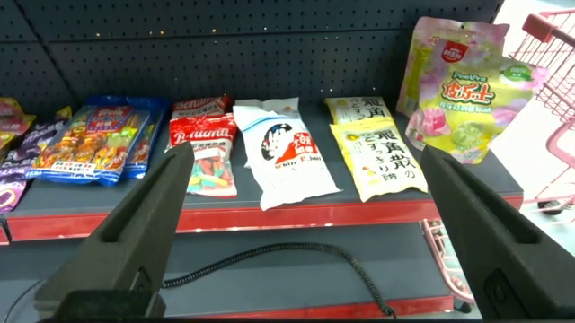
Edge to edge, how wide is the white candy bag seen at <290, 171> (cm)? 11.0
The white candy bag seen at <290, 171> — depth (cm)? 46.0
